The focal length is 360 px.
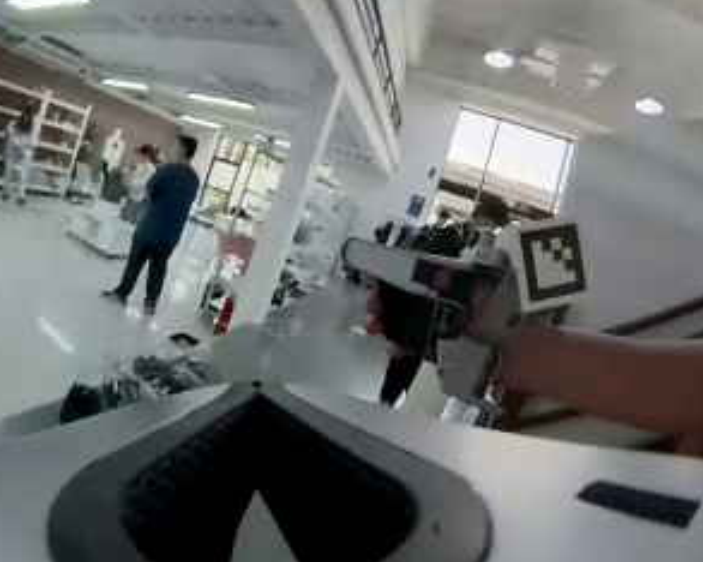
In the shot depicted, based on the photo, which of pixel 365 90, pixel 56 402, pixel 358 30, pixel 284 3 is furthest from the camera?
pixel 365 90

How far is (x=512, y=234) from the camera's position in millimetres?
275

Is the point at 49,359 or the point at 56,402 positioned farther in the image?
the point at 49,359

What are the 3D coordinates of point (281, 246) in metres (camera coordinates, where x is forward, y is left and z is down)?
(3.232, 0.618, -0.305)

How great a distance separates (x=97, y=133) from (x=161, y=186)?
4.11m

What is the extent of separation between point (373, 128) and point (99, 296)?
4.03m

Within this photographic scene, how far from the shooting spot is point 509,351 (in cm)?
30.1

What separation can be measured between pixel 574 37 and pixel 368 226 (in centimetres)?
565.0

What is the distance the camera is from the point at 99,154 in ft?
16.59

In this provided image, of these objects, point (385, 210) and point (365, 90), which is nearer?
point (365, 90)

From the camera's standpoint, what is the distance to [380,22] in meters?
3.96

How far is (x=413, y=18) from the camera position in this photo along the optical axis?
5.62m

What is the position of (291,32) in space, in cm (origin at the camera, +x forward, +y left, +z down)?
(217.0, 34.8, -174.8)

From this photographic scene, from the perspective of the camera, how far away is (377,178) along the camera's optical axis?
7916 millimetres

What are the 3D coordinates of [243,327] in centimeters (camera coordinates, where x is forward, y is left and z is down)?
(320.7, 95.1, 44.4)

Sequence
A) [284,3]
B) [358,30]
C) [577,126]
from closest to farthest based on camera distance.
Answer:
[284,3] < [358,30] < [577,126]

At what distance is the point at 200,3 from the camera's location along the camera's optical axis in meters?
2.37

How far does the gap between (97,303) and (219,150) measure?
4.30 metres

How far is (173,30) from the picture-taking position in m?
2.72

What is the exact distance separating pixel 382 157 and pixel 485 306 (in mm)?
6298

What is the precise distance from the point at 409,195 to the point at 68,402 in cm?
755.4

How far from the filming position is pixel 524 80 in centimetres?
683.6
